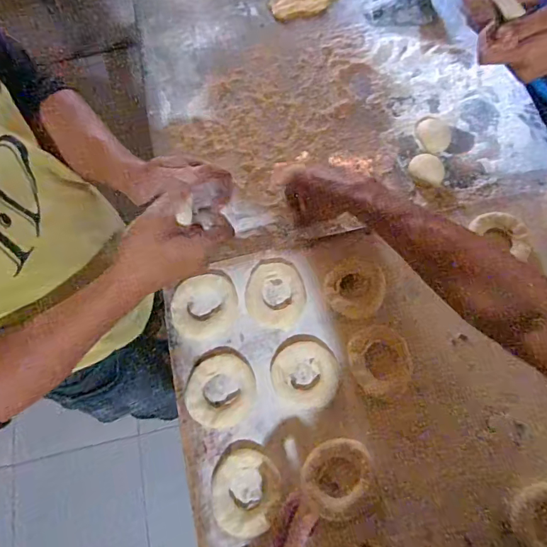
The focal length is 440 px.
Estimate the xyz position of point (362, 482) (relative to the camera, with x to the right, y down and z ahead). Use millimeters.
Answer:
(95, 223, 479)

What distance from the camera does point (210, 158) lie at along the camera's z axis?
701mm

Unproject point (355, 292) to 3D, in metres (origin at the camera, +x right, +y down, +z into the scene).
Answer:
(0.100, 0.023, 0.534)

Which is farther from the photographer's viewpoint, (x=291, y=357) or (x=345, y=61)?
(x=345, y=61)

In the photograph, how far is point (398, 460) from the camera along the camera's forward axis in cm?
49.1

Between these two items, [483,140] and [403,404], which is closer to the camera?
[403,404]

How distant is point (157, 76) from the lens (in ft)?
2.539

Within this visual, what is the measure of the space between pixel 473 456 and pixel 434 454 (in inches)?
1.76

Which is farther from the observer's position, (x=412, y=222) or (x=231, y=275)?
(x=231, y=275)

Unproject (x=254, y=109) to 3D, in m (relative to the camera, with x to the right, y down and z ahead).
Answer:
(-0.032, -0.281, 0.737)

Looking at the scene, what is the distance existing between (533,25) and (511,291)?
1.007ft

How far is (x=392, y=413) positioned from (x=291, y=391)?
0.118 meters

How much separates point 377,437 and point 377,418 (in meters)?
0.019

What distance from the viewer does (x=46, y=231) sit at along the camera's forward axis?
0.497 metres

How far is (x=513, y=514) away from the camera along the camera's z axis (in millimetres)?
476

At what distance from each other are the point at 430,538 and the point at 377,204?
361 mm

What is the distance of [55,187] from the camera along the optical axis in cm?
52.3

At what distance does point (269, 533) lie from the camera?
471 millimetres

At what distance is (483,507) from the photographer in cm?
48.2

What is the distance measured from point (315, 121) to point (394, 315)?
37.3 cm

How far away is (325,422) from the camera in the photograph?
507 millimetres
